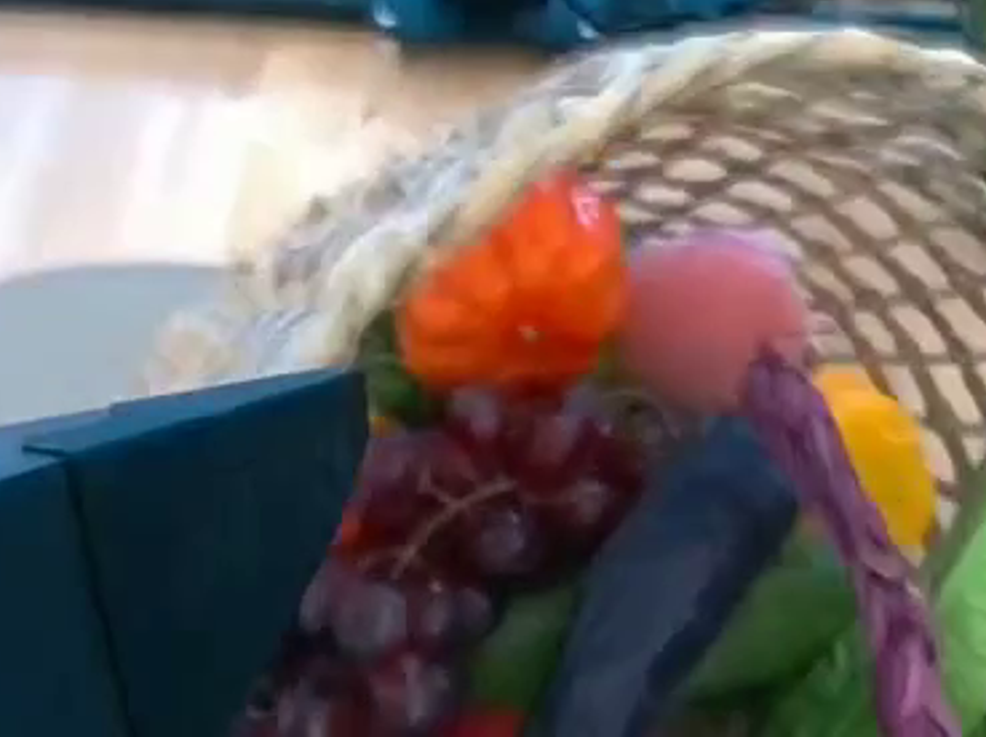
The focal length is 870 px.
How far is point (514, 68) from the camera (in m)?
0.474
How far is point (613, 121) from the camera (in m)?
0.175
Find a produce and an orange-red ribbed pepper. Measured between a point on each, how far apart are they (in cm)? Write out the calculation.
Produce: pixel (543, 441), depth: about 23.5 cm
Orange-red ribbed pepper: pixel (522, 289), depth: about 24.4 cm
Offset in the image plane: about 4.2 cm
Depth offset = 24.4 - 23.5 = 0.9 cm
Straight-line distance = sqrt(offset in the image plane^2 + depth offset^2) = sqrt(4.2^2 + 0.9^2) = 4.3 cm
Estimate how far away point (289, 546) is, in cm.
9.4
